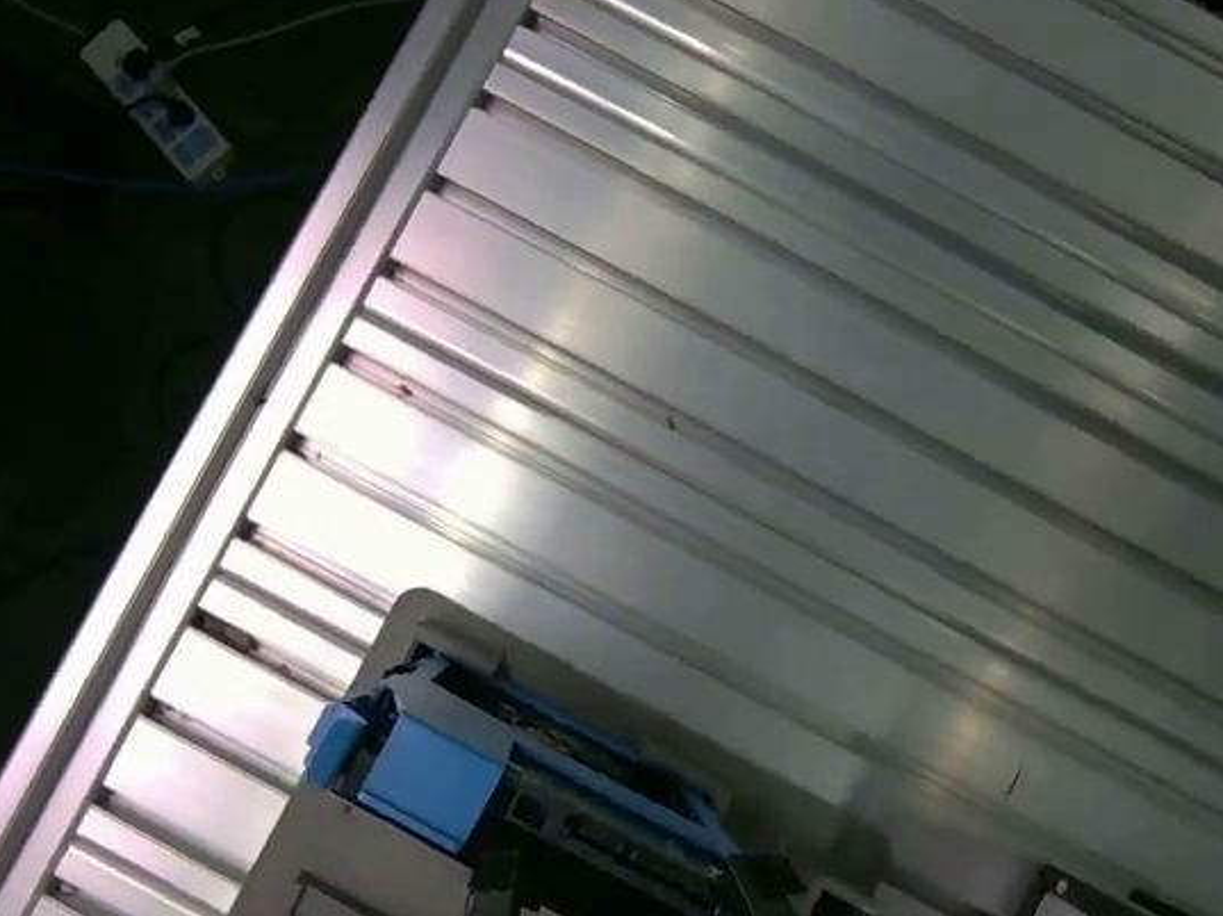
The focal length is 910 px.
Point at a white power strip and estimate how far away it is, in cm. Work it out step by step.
Location: (192, 144)
Edge pixels: (97, 34), (220, 175)
Size in pixels = sqrt((220 - 97)**2 + (175 - 34)**2) = 187 px
Actual size ~ 24.4 cm
Depth = focal length * actual size / size in pixels = 910 * 24.4 / 187 = 118.7 cm
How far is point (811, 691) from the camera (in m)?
0.358
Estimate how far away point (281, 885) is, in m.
0.341
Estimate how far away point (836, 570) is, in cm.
36.0
